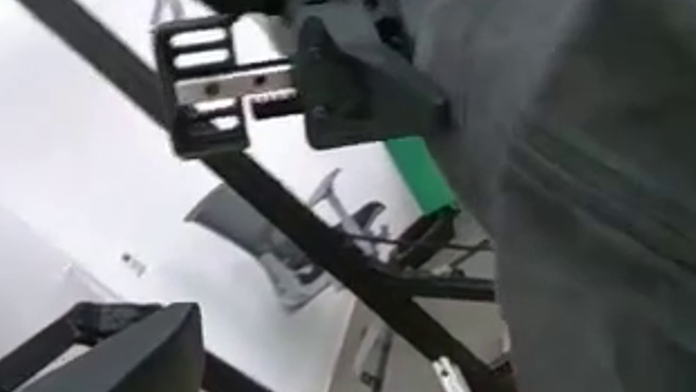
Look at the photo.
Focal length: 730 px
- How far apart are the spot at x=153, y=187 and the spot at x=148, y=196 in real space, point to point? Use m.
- 0.05 metres or so.
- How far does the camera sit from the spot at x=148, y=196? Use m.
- The spot at x=148, y=196 sits about 3.31 metres away.
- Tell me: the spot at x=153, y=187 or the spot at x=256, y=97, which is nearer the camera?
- It looks like the spot at x=256, y=97 is nearer.
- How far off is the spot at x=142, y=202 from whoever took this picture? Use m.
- I'd say 3.29 metres.
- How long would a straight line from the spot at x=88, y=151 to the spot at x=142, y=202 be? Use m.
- 0.33 metres
